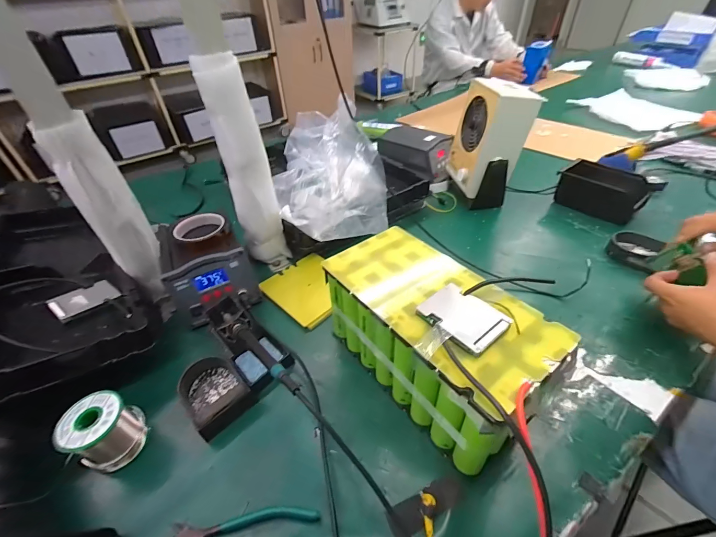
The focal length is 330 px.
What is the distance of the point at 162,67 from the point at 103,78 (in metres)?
0.368

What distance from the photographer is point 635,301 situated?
546 millimetres

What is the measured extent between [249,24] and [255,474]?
2659 mm

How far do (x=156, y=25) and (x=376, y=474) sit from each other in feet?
8.837

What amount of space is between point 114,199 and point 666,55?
2.439m

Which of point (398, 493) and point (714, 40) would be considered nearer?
point (398, 493)

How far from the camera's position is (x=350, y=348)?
0.488 metres

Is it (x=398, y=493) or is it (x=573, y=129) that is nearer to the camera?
(x=398, y=493)

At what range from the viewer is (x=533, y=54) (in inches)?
57.54

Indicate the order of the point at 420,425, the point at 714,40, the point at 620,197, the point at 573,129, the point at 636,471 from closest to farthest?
1. the point at 420,425
2. the point at 620,197
3. the point at 636,471
4. the point at 573,129
5. the point at 714,40

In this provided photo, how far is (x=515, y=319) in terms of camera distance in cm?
35.0

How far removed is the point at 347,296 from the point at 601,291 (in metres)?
0.453

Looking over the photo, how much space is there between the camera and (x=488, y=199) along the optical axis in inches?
30.10

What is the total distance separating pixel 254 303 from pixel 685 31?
2342mm

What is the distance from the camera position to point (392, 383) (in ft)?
1.406

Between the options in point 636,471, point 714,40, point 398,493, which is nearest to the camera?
point 398,493

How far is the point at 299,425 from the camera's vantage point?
42.5 cm

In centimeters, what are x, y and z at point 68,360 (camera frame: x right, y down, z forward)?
(-36.6, 11.6, 41.9)

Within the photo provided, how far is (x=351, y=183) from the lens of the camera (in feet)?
2.096

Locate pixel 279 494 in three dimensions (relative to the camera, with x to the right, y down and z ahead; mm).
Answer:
(-90, 258, 379)

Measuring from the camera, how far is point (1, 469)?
35.8 centimetres

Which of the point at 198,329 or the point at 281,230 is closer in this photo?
the point at 198,329

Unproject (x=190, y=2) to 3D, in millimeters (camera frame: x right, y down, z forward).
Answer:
(-215, -342, 426)
